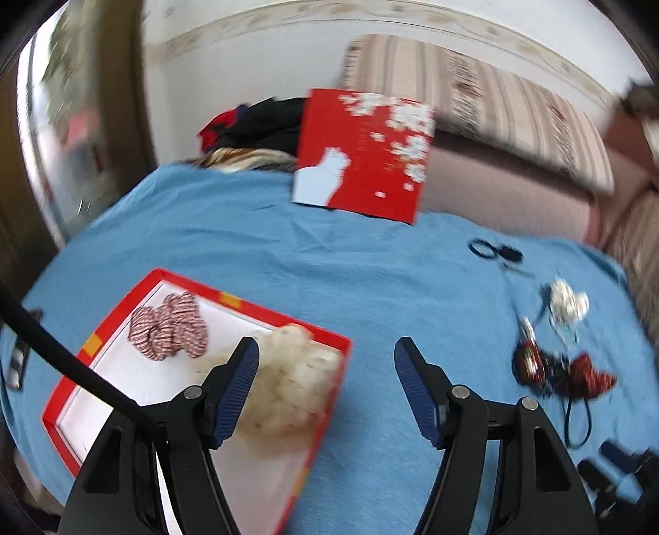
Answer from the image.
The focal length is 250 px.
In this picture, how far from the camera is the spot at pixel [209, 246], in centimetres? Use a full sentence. From the lens, the spot at pixel [209, 246] is about 35.5 cm away.
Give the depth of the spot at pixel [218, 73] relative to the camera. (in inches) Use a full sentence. The distance from the camera to the spot at pixel [218, 73] is 25.0 in.
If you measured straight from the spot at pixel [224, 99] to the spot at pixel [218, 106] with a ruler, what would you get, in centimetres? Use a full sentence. The vector from the spot at pixel [224, 99] to the spot at pixel [218, 106] has a length of 4.3 cm.
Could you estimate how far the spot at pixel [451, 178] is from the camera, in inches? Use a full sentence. The camera is separated from the spot at pixel [451, 178] by 18.7 in.
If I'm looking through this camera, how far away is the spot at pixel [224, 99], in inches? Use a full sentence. The spot at pixel [224, 99] has a depth from the camera of 27.7 in.
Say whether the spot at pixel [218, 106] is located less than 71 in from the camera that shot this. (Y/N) Y
